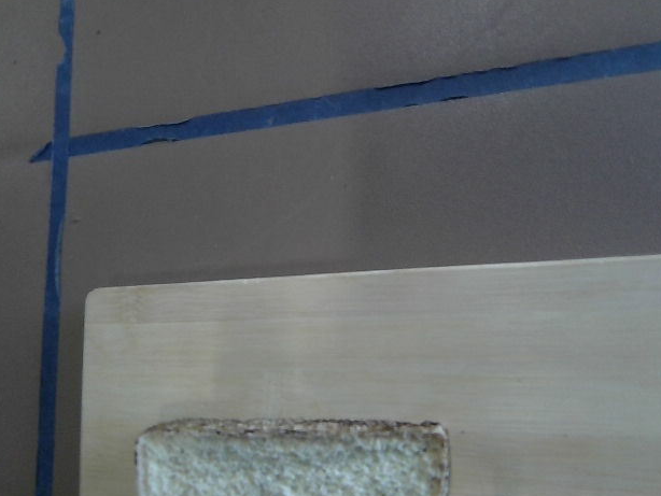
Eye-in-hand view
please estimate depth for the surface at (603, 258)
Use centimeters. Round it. 16
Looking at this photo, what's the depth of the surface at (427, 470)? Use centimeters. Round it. 16
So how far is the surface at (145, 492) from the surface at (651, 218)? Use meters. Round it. 0.20
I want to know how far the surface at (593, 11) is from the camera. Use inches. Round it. 7
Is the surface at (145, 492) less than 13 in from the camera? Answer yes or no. Yes.
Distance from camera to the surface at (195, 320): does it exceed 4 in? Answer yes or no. Yes.
